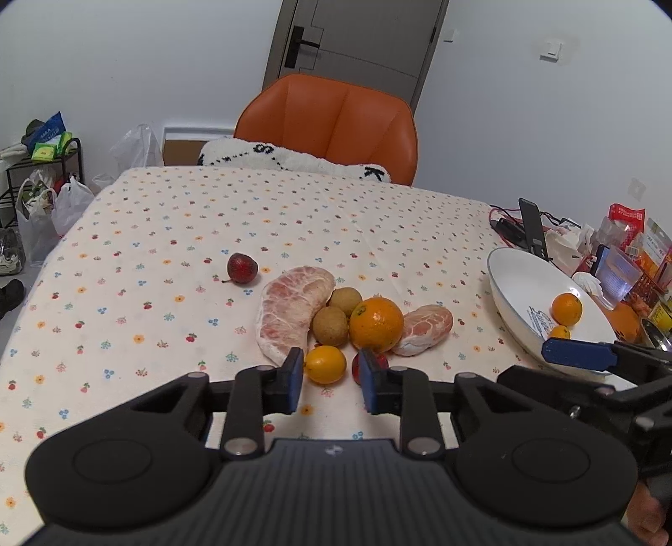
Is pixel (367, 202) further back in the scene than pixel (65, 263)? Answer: Yes.
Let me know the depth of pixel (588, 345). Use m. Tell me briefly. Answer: Estimated at 0.138m.
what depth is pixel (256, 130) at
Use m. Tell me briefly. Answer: Close to 0.714m.
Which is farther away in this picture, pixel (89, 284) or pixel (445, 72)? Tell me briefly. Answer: Pixel (445, 72), it's more distant.
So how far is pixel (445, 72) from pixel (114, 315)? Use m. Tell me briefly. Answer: Somewhere around 1.785m.
